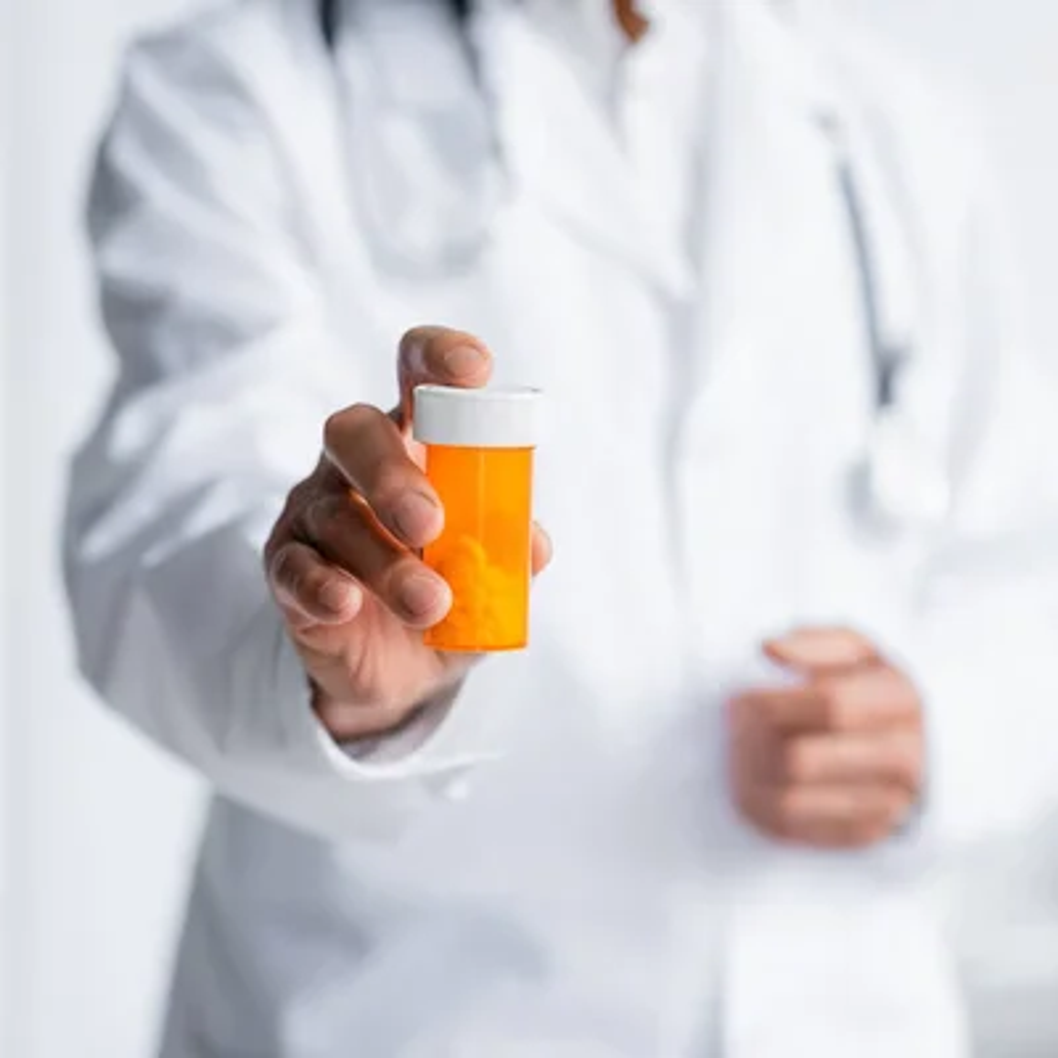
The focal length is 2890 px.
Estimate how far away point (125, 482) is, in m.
1.047
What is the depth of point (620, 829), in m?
1.150
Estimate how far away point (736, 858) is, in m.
1.178
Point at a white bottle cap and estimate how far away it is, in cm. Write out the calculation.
Pixel: (477, 416)
Endpoints: (413, 413), (540, 419)
Size in pixels = sqrt((540 - 413)^2 + (419 - 413)^2) = 127 px
True size ≈ 3.7 cm
Distance from the camera = focal length * true size / size in pixels = 2890 * 3.7 / 127 = 84.2 cm
